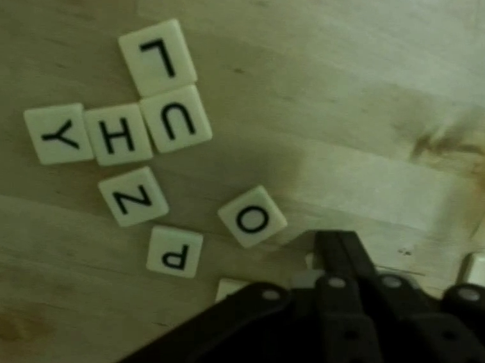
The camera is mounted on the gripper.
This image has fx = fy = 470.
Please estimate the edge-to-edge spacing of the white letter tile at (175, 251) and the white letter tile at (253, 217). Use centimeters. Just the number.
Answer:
1.0
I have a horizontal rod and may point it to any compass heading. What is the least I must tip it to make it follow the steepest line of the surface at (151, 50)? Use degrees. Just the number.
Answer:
1
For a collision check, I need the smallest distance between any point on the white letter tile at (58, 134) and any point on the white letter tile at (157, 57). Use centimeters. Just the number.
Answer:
1.9
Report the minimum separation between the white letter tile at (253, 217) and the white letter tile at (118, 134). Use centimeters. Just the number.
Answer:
3.0
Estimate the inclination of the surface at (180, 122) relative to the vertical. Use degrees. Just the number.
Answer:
89
